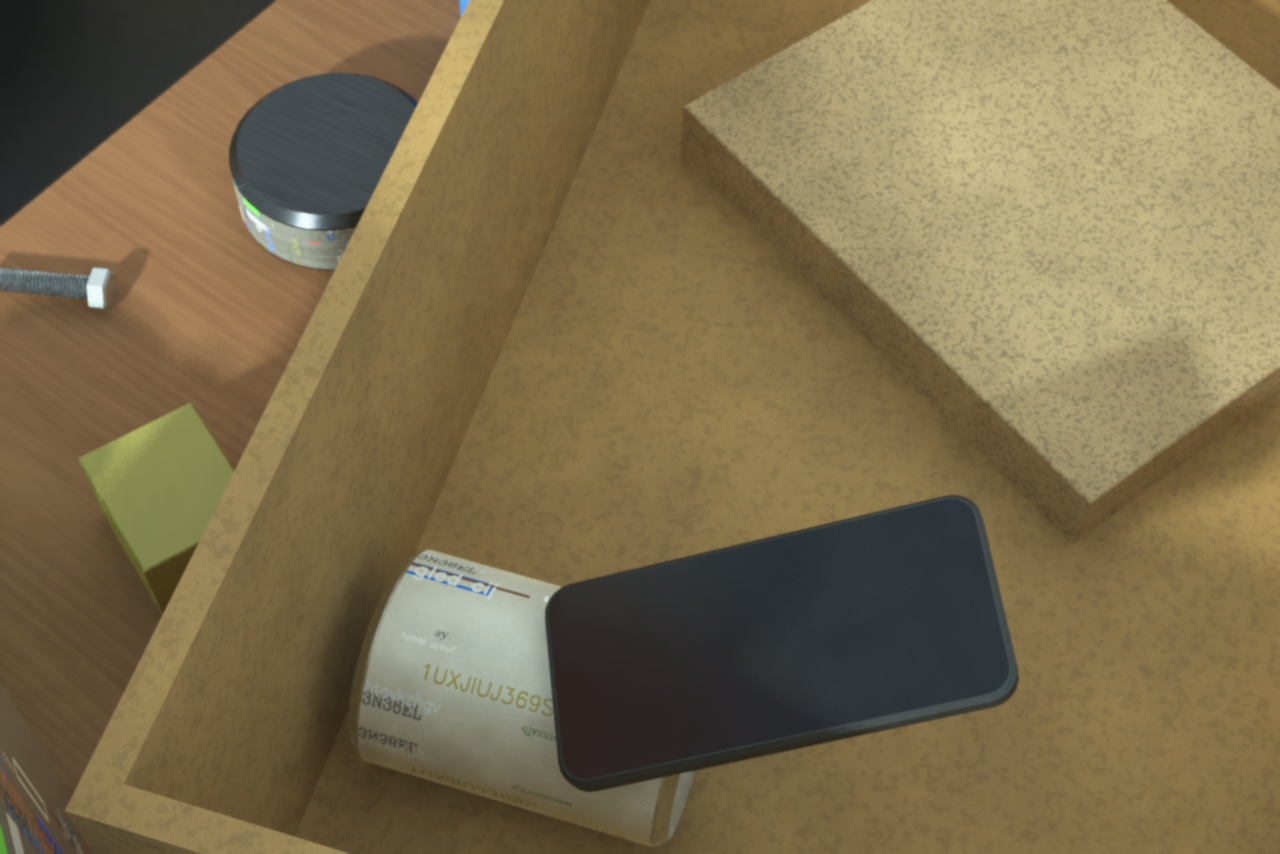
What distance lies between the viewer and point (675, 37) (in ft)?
2.746

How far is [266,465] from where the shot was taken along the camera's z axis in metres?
0.516

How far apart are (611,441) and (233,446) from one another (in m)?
0.147

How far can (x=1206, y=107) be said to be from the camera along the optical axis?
0.776 meters

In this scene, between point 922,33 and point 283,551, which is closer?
point 283,551

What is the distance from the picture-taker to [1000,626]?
1.781 feet

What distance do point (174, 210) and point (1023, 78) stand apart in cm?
36.4

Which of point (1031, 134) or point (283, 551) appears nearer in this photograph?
point (283, 551)

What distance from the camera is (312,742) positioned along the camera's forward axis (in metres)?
0.622

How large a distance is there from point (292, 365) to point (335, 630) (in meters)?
0.117

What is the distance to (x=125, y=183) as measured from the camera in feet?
2.589

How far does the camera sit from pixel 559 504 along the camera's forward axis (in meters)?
0.703

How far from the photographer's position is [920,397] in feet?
2.404

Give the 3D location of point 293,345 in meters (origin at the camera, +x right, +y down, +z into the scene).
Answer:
(-0.140, -0.033, 0.745)

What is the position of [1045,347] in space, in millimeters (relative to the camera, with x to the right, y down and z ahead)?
(155, -30, 707)

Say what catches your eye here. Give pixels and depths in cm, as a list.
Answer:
- can [315, 162]: 75.2 cm
- block [160, 494]: 66.0 cm

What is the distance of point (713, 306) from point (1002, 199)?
0.124m

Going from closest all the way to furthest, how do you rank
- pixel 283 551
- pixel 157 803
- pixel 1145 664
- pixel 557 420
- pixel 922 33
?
pixel 157 803
pixel 283 551
pixel 1145 664
pixel 557 420
pixel 922 33
